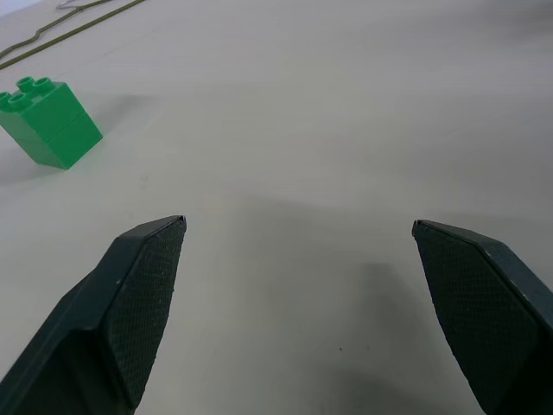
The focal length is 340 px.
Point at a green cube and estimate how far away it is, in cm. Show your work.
Position in the image: (50, 119)
Edges: (19, 145), (74, 94)
Size in pixels = √((74 − 19)² + (145 − 94)²) = 75 px
True size ≈ 4.8 cm
Depth = focal length × true size ÷ size in pixels = 340 × 4.8 ÷ 75 = 21.8 cm
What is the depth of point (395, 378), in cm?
8.8
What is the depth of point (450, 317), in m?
0.079
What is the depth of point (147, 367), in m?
0.069
